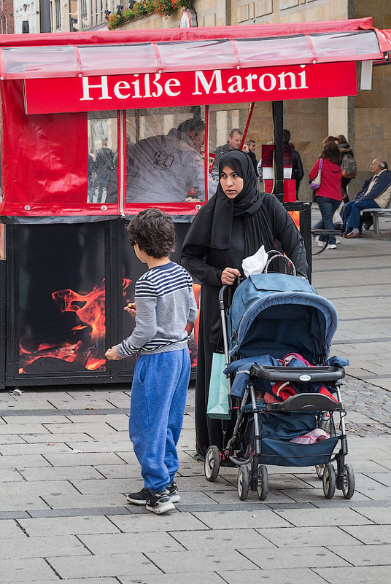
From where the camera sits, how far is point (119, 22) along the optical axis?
6846 centimetres

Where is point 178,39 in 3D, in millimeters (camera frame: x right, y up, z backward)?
(-128, 1886, -13199)

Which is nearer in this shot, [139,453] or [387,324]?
[139,453]

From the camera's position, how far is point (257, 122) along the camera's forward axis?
14897mm

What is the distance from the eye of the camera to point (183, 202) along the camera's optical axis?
13.8 meters

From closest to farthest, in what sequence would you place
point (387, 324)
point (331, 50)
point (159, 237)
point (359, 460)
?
point (159, 237)
point (359, 460)
point (331, 50)
point (387, 324)

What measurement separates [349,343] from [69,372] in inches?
162

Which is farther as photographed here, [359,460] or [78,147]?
[78,147]

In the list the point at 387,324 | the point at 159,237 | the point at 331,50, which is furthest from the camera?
the point at 387,324

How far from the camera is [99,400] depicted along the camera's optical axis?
43.3 ft

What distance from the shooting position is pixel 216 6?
175 feet

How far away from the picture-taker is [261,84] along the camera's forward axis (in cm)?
1314

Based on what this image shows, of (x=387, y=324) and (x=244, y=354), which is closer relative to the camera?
(x=244, y=354)

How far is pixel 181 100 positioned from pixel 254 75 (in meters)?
0.59

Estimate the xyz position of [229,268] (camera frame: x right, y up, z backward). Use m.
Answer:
(0.18, 0.13, -9.59)

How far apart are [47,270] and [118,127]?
1226 millimetres

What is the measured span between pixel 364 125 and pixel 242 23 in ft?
23.6

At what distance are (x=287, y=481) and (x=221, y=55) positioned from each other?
4.15 m

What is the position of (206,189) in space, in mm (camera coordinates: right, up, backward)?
(83, 797, -13828)

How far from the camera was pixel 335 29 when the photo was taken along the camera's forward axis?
13.5 meters

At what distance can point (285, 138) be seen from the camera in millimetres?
19227

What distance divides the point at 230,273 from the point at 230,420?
0.85 metres

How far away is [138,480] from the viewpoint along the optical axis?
32.0 ft
